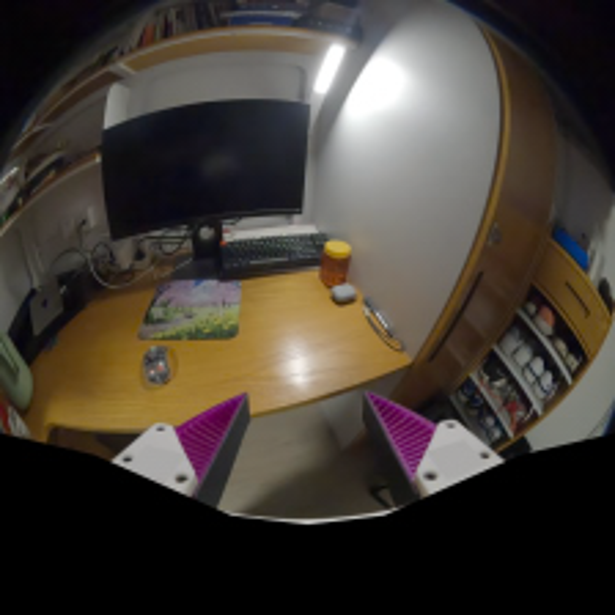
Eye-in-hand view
- farther object (the spot at (418, 259) | the spot at (240, 264)): the spot at (240, 264)
- estimated 3D distance, the desk at pixel (262, 344) to the spot at (396, 185): 46.3 centimetres
- distance camera to the desk at pixel (262, 344): 52.0 centimetres
- depth to the spot at (448, 415): 83.6 centimetres
- range to the spot at (141, 177): 41.1 centimetres
